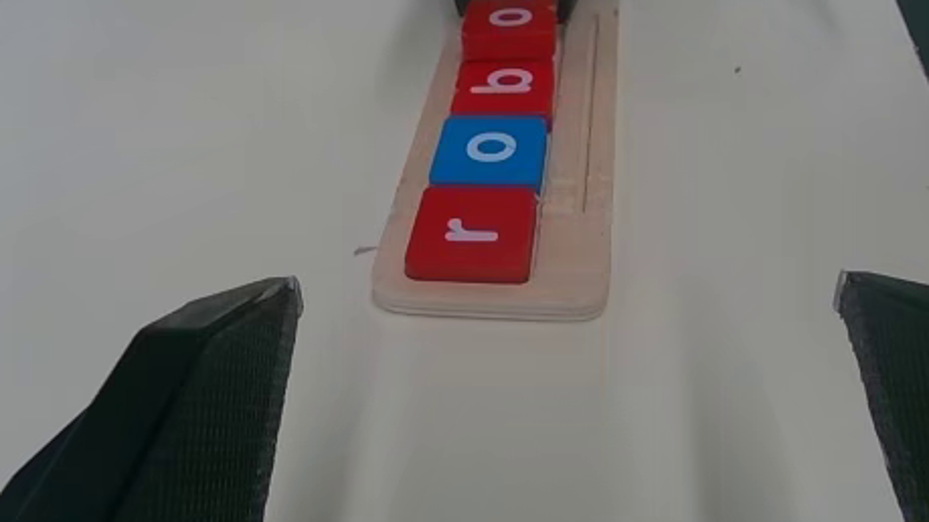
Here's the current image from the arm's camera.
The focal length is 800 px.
narrower than 6 centimeters, the red block at [474, 233]?
Answer:
yes
Find the distance between the red block at [474, 233] and the camera. [cm] Just the number.
Answer:
20.4
Please determine how far apart the wooden tray at [569, 284] and the red block at [474, 233] are. [cm] Just the number.
Answer:
2.8
